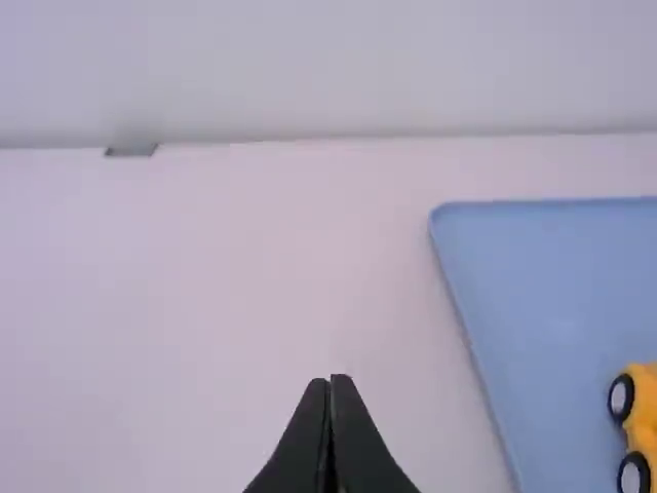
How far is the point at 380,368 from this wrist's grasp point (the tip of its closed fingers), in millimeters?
190

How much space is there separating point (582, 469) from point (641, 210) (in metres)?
0.302

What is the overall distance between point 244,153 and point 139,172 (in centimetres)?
12.8

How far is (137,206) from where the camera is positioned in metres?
0.423

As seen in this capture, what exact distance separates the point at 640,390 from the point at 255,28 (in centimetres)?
49.2

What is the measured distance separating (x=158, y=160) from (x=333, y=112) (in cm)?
23.2

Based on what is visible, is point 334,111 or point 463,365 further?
point 334,111

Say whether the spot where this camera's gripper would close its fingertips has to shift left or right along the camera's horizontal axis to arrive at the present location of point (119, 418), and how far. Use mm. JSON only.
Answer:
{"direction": "left", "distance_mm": 133}

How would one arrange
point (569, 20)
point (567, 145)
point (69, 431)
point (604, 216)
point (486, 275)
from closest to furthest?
point (69, 431), point (486, 275), point (604, 216), point (569, 20), point (567, 145)

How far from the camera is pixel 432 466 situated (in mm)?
228

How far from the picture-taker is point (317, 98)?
1.710 feet

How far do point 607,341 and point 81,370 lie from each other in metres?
0.372

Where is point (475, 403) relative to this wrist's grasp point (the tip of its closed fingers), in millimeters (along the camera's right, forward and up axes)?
(93, 161, -62)

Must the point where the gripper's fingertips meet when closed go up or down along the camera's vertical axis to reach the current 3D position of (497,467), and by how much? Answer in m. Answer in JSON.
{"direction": "down", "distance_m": 0.088}

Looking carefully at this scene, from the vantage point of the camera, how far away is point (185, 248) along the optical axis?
1.220 ft

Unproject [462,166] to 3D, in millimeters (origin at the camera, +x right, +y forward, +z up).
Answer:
(159, 480, 101)

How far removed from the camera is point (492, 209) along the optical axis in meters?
0.403

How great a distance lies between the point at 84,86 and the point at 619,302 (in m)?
0.625

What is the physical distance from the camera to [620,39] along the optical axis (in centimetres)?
48.3

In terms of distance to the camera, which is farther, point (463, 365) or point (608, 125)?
point (608, 125)

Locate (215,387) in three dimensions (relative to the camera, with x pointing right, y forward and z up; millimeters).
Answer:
(-76, 266, -90)

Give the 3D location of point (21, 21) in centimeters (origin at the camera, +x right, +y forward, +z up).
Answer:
(-35.3, 45.8, 26.4)

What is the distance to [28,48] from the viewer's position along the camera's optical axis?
18.77 inches

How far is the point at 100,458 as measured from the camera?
0.762ft

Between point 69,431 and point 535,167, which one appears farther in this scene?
point 535,167

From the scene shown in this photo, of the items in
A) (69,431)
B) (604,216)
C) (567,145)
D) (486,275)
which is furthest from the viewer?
(567,145)

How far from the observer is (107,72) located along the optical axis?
1.624 feet
